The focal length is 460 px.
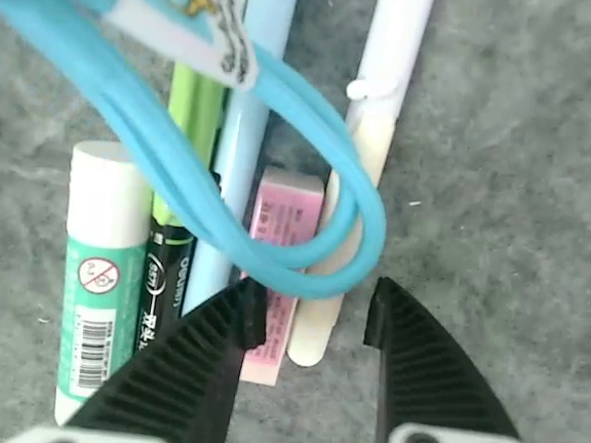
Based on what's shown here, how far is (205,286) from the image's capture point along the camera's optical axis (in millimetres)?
136

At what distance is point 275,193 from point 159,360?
5.0 cm

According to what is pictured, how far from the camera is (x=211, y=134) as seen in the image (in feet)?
0.396

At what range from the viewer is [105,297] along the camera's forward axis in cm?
12.8

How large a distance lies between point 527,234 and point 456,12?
0.061m

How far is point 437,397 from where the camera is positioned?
3.49 inches

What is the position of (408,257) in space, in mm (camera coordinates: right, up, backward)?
(32, -10, -131)

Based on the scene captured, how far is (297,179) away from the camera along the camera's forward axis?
0.128 m

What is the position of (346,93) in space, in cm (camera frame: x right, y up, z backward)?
(1.3, 3.4, -12.2)

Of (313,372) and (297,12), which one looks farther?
(313,372)

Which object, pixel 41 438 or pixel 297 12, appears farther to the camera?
pixel 297 12

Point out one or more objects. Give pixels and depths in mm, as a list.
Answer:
- pink eraser [286,220]: 126 mm
- glue stick [99,282]: 125 mm
- white pen [386,76]: 112 mm
- light blue pen [252,108]: 120 mm
- green marker [173,271]: 133 mm
- blue loop strap [326,127]: 110 mm

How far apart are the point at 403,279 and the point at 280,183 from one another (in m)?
0.046

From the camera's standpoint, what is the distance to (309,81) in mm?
121

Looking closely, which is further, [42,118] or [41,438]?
[42,118]

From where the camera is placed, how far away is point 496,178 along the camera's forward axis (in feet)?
0.400

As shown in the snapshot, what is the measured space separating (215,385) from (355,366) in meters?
0.061

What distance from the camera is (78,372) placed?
13.6 centimetres
